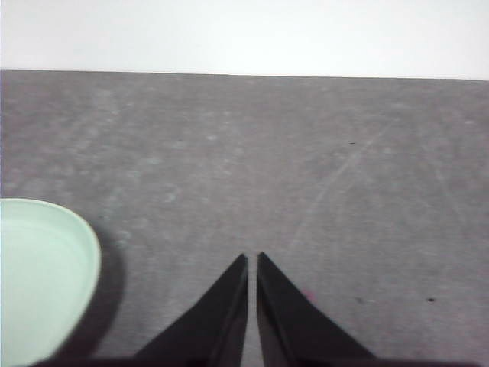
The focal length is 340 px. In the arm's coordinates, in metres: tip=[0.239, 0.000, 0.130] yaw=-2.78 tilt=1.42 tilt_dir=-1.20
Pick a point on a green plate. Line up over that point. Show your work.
Green plate: at (37, 271)
Where the gripper would land: below the picture
Gap right in the picture: about -0.170 m
Gap up in the picture: about 0.106 m
Picture right, in the arm's axes = (cos(yaw), sin(yaw)) = (cos(-2.78), sin(-2.78)) = (-0.935, -0.354)
Picture up, in the arm's axes = (-sin(yaw), cos(yaw)) = (0.354, -0.935)
Move = gap right * picture right + gap up * picture up = -0.170 * (-0.935, -0.354) + 0.106 * (0.354, -0.935) = (0.196, -0.039) m
New position = tip + move = (0.239, 0.000) + (0.196, -0.039) = (0.435, -0.039) m
Length of the move = sqrt(0.196^2 + (-0.039)^2) = 0.200 m
Lined up to begin with (within 0.02 m)? 0.200 >= 0.02, so no
